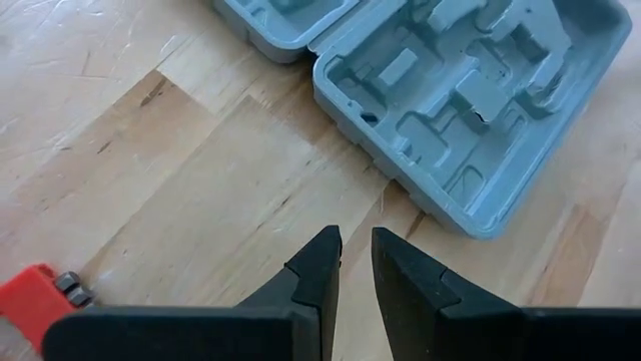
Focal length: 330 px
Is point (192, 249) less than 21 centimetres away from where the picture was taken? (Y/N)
Y
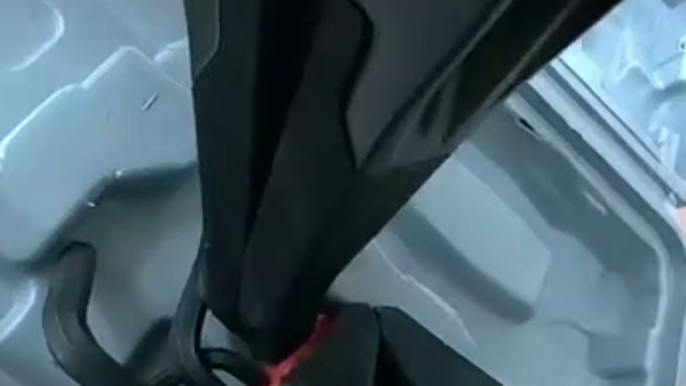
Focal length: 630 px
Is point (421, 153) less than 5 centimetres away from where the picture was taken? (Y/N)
N
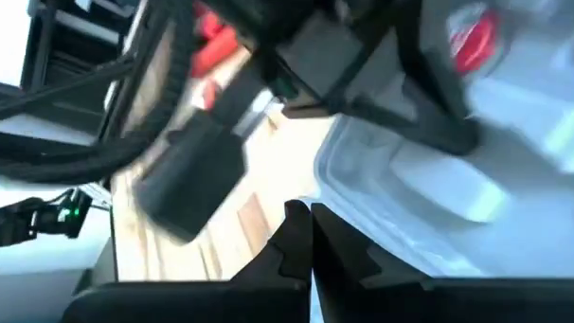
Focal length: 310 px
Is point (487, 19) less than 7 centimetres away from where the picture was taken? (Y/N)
N
